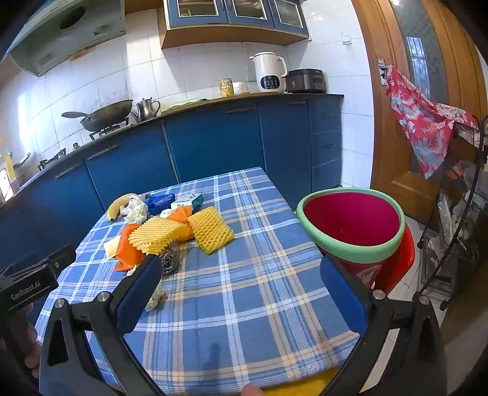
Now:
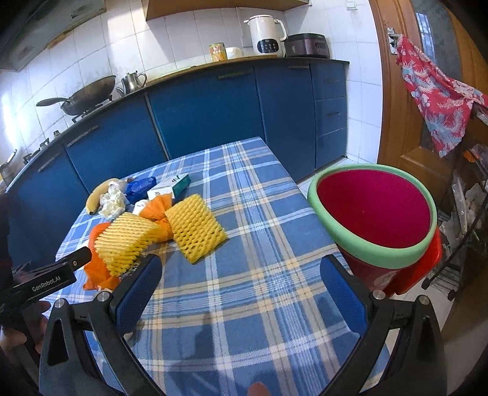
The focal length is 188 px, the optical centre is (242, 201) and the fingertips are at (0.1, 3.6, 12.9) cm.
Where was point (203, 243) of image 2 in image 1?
[217, 240]
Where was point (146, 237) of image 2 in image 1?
[175, 233]
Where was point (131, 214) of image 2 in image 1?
[160, 217]
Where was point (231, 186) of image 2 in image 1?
[236, 204]
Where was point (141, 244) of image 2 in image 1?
[172, 237]
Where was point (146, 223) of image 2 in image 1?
[175, 223]
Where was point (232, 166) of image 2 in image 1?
[237, 189]
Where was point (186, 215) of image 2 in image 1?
[204, 220]
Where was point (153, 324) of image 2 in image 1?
[175, 296]
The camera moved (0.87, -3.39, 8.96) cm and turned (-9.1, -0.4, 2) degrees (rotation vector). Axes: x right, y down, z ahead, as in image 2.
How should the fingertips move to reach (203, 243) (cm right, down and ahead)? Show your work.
Match in image 1: (217, 240)
Lens distortion: small
Without the rotation = (217, 240) rotated by (9.1, 0.4, -2) degrees = (220, 210)
Parallax in y = 210 - 243 = -33 px
Pixels from centre = 210 - 201 = 9 px
Depth = (focal length * move down - pixels from centre * move ahead) / parallax = (188 * (-3.39) - 9 * 8.96) / (-33) = (-637.32 - 80.64) / (-33) = -717.96 / (-33) = 21.8 cm
Right of the camera ≈ -4.7 cm
Down from the camera ≈ 5.1 cm
From the fingertips = (right, down, depth) - fingertips = (-4.7, 5.1, 21.8) - (0.1, 3.6, 12.9) = (-4.8, 1.5, 8.9) cm
Between the fingers? no
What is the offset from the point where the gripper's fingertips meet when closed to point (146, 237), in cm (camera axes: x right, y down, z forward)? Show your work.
Match in image 1: (175, 233)
Lens distortion: too large to triangulate
Estimated depth ≈ 19.0 cm
Right of the camera ≈ -10.9 cm
Down from the camera ≈ 4.1 cm
From the fingertips = (right, down, depth) - fingertips = (-10.9, 4.1, 19.0) - (0.1, 3.6, 12.9) = (-11.0, 0.5, 6.1) cm
Between the fingers? no
